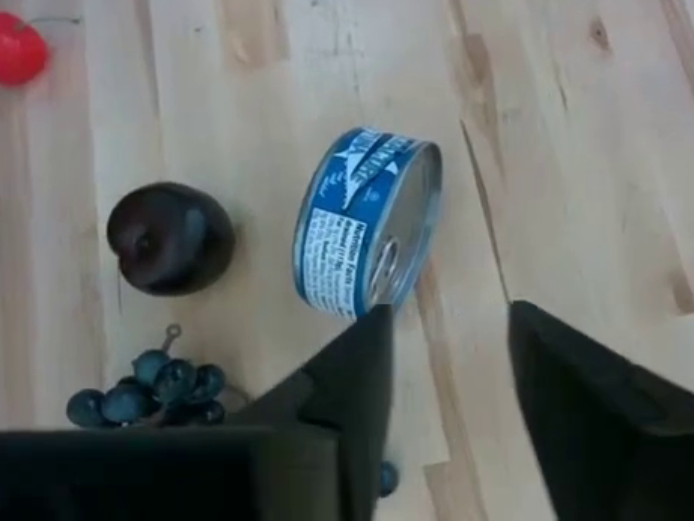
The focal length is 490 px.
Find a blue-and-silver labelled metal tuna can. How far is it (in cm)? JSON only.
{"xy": [372, 202], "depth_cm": 17.7}
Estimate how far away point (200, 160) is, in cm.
28.5
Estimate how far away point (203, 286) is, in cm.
24.5
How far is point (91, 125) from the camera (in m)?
0.301
